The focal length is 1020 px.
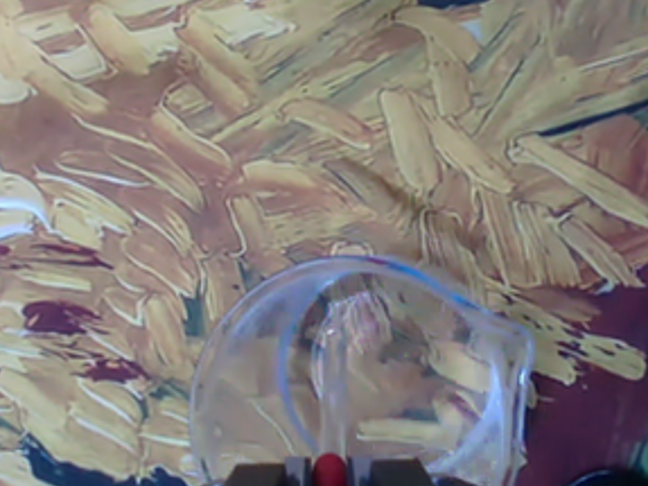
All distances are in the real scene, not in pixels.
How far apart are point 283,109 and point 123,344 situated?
104 millimetres

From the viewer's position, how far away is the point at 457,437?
36.3 cm

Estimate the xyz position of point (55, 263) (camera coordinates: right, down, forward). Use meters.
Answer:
(-0.099, 0.007, 0.379)

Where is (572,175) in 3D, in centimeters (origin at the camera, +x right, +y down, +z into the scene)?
(8.8, -2.4, 35.7)

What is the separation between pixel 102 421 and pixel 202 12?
6.03 inches

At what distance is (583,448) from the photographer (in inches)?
14.18

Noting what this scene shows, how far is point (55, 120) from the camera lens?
37.6 centimetres

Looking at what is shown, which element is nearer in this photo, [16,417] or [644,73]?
[644,73]

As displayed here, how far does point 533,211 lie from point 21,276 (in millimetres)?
189

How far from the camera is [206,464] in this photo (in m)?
0.373

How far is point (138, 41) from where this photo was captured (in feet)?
1.216

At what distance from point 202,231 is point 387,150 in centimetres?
7.4

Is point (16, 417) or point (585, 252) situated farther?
point (16, 417)

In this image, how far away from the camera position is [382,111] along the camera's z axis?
0.363 meters

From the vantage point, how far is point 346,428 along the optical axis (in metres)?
0.359

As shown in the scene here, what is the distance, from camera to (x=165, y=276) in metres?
0.374

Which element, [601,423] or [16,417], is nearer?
[601,423]

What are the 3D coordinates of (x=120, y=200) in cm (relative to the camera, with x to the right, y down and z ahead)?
(-7.4, -1.6, 37.5)

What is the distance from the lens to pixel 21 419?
0.382 m

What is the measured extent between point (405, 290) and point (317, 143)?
0.061 meters

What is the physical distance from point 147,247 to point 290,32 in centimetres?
9.4
